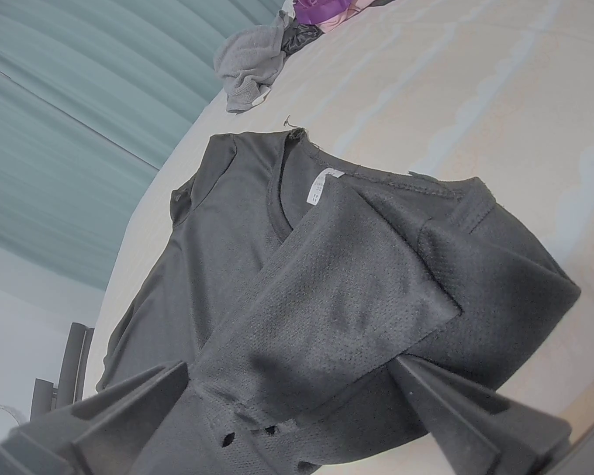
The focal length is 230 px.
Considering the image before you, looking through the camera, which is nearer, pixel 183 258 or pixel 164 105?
pixel 183 258

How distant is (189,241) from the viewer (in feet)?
0.900

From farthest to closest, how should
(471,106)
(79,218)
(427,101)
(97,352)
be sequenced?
(79,218) > (97,352) > (427,101) > (471,106)

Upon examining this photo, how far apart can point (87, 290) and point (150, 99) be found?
6.744 ft

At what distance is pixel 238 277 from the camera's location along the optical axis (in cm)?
17.8

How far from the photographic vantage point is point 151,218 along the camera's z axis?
1.967 ft

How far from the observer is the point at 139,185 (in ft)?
4.974

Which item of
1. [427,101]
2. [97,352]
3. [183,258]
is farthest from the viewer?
[97,352]

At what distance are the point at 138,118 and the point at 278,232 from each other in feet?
5.592

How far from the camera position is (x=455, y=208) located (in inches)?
3.51

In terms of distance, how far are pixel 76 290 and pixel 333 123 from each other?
283.4cm

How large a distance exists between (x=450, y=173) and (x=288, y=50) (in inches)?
20.33

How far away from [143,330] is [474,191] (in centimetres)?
39.1

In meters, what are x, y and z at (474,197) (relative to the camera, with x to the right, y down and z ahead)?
(0.079, -0.019, 0.085)

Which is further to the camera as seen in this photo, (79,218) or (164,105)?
(79,218)

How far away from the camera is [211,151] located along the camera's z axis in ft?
1.090

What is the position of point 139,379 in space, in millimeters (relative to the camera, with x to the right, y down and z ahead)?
(-56, 50, 60)

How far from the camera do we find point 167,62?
108.7 centimetres

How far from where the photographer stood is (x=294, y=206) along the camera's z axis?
0.176m

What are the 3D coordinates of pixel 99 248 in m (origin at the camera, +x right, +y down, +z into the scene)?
(-1.866, 0.076, 1.681)

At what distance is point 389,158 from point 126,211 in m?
2.093

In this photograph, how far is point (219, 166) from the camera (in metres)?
0.320

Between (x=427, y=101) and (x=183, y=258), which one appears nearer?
(x=427, y=101)
